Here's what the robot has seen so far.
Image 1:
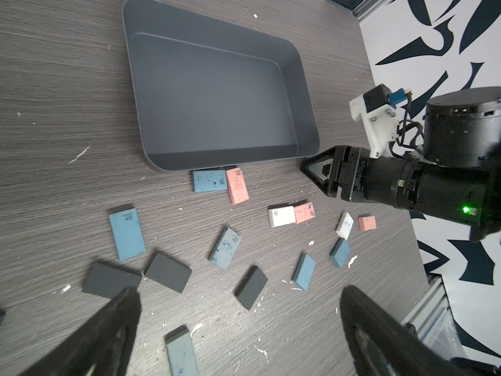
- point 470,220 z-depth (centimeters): 21.7
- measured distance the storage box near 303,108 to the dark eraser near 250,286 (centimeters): 28.1
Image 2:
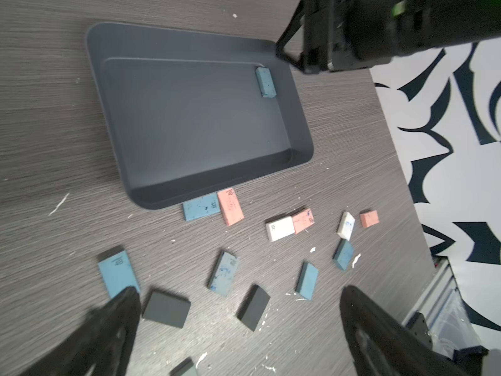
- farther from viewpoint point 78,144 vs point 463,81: point 463,81
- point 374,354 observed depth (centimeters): 8.4
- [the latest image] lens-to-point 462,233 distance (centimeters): 57.7
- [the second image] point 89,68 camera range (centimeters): 21.5
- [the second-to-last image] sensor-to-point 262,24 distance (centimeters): 38.1
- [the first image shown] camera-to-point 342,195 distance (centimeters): 28.3
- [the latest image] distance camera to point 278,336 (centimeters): 29.7
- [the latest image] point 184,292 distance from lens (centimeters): 23.8
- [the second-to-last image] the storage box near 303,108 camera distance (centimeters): 36.8
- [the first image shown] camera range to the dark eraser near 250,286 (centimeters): 27.5
